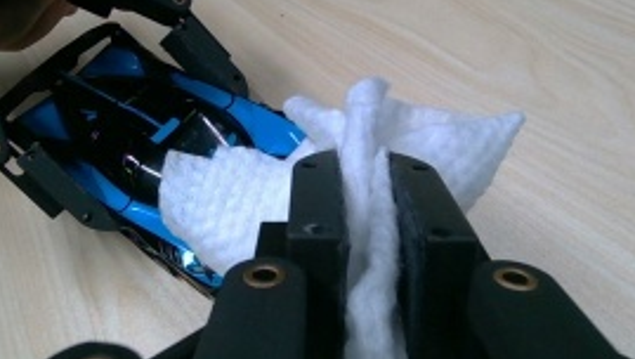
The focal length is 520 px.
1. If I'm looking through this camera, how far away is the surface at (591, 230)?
About 16.0 cm
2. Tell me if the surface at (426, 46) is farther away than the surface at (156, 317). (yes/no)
Yes
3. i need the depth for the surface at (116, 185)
About 17.5 cm
